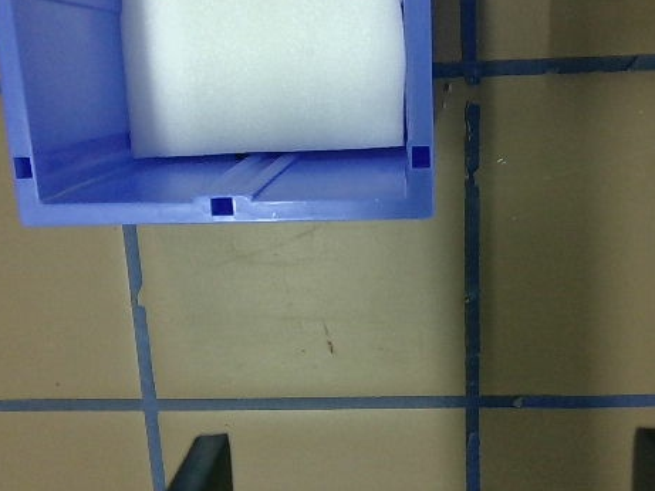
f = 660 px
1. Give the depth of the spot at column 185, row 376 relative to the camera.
503 millimetres
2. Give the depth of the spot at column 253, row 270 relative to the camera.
472 millimetres
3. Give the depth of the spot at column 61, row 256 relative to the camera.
488 millimetres
